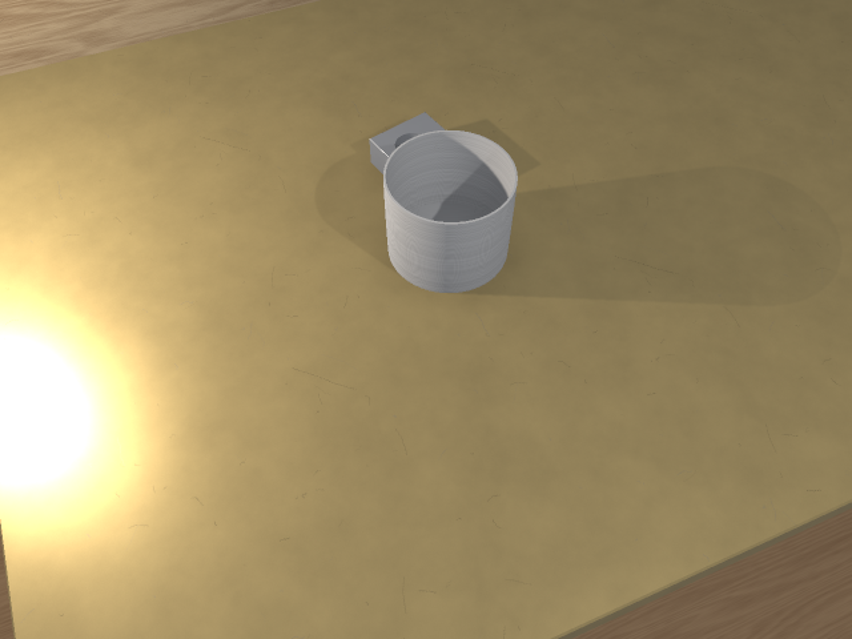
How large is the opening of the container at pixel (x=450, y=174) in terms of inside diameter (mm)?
134

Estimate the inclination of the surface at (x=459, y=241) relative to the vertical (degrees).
0

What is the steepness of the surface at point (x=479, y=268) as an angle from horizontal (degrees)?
89

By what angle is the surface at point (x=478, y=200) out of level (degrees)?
89

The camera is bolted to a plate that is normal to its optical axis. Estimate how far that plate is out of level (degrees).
37

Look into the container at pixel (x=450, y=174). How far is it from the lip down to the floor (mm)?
107

